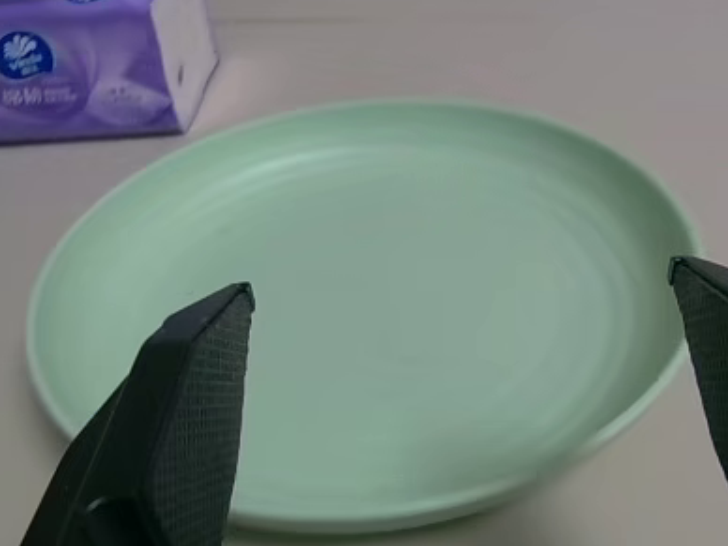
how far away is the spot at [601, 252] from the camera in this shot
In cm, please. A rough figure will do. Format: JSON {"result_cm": 24}
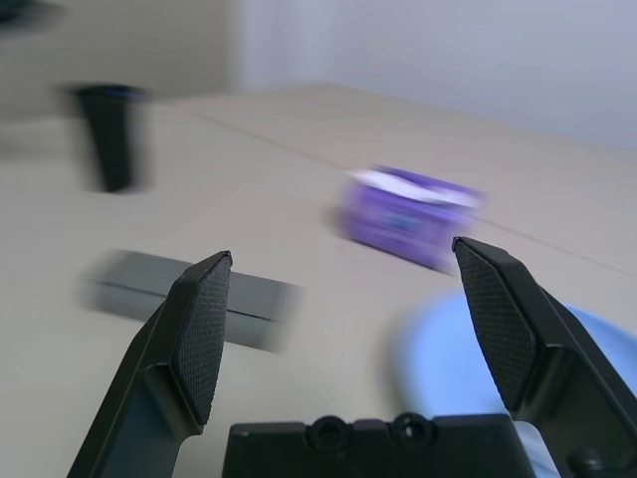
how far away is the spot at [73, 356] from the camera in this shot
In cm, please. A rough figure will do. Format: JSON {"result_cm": 27}
